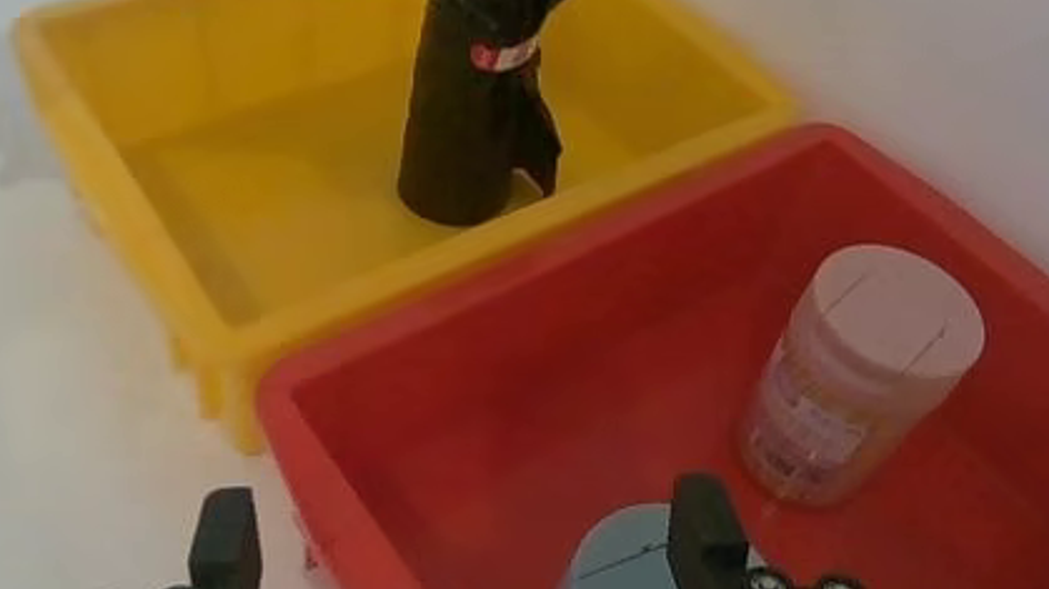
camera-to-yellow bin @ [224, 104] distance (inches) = 17
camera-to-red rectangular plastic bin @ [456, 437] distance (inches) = 13
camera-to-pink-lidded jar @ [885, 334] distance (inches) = 11
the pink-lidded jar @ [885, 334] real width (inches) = 2
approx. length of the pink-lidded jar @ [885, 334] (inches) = 3
